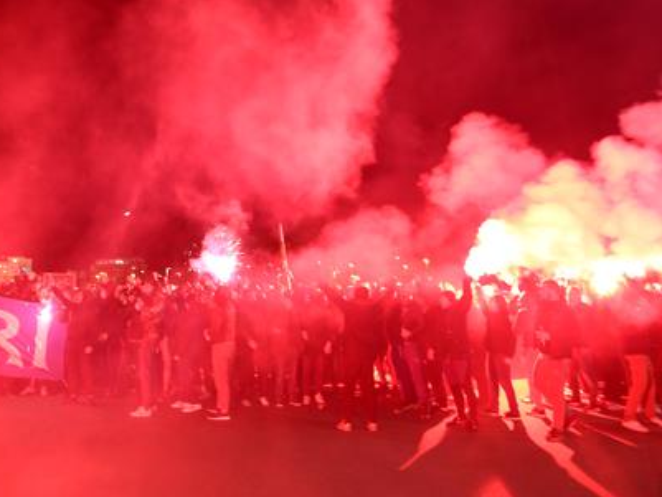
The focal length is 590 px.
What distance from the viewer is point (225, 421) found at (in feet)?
26.9

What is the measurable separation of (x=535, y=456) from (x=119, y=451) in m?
4.38

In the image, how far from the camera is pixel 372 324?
27.2 ft

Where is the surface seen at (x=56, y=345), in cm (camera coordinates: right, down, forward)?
(-492, 176, 1011)

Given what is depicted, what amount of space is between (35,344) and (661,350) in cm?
951

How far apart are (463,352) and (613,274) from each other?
6.19 metres

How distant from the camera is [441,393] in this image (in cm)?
931

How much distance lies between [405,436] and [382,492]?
95.7 inches

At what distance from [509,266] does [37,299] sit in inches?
401

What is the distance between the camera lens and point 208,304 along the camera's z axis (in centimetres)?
962

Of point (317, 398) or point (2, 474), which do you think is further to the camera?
point (317, 398)

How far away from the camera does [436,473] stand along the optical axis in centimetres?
591

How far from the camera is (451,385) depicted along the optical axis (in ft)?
27.8

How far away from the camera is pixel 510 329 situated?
882 cm

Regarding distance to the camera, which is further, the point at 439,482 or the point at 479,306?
the point at 479,306

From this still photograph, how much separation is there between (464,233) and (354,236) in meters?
4.22

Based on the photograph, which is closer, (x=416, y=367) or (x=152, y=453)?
(x=152, y=453)

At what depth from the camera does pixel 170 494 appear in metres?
4.88

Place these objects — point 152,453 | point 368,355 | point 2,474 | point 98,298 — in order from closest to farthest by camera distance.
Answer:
point 2,474, point 152,453, point 368,355, point 98,298

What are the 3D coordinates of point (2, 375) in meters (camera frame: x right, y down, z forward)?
(-5.68, 2.22, 9.66)

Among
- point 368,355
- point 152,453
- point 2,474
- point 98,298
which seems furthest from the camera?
point 98,298

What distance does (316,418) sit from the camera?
871cm

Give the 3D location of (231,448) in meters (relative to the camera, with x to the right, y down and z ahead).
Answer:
(-1.12, 2.21, 6.58)
